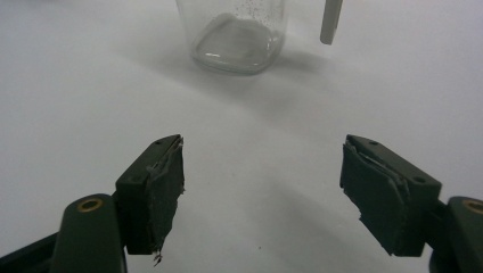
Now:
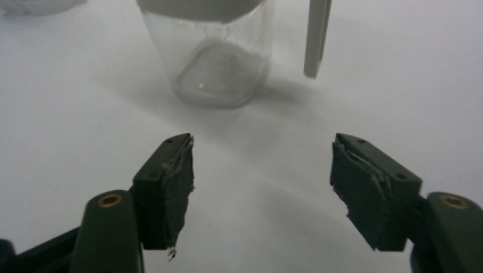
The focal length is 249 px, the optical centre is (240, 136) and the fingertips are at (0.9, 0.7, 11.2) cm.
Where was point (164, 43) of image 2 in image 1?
[187, 14]
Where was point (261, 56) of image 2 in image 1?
[277, 30]
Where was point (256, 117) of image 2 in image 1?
[271, 86]
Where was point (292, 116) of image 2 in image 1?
[306, 86]
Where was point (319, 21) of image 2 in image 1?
out of view
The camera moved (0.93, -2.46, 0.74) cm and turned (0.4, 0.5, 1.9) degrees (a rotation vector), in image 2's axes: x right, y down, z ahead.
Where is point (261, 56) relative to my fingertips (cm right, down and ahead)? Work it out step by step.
Same point in image 1: (277, 30)
Lens distortion: small
Without the rotation = (277, 30) rotated by (-0.4, -0.5, -1.9) degrees = (271, 31)
Disparity in y = 31 - 56 = -25 px
Pixels from centre = 31 - 136 = -105 px
Depth = (focal length * move down - pixels from centre * move ahead) / disparity = (249 * (-2.46) - (-105) * 0.74) / (-25) = (-612.54 - (-77.7)) / (-25) = -534.84 / (-25) = 21.4 cm
Right of the camera = (x - centre x) * depth / focal length = (261 - 240) * 21.4 / 249 = 1.8 cm
Down from the camera = (y - centre y) * depth / focal length = (56 - 136) * 21.4 / 249 = -6.9 cm
Offset = (right, down, depth) - fingertips = (1.8, -6.9, 21.4) - (0.9, 0.7, 11.2) = (0.9, -7.6, 10.2) cm
Between the fingers? no
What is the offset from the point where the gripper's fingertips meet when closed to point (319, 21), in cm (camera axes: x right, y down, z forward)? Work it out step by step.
Same point in image 1: out of view, so can't triangulate
Depth by eye ~ 14.6 cm
Right of the camera = (x - centre x) * depth / focal length = (319 - 240) * 14.6 / 249 = 4.6 cm
Down from the camera = (y - centre y) * depth / focal length = (21 - 136) * 14.6 / 249 = -6.7 cm
Offset = (right, down, depth) - fingertips = (4.6, -6.7, 14.6) - (0.9, 0.7, 11.2) = (3.7, -7.4, 3.4) cm
Between the fingers? no
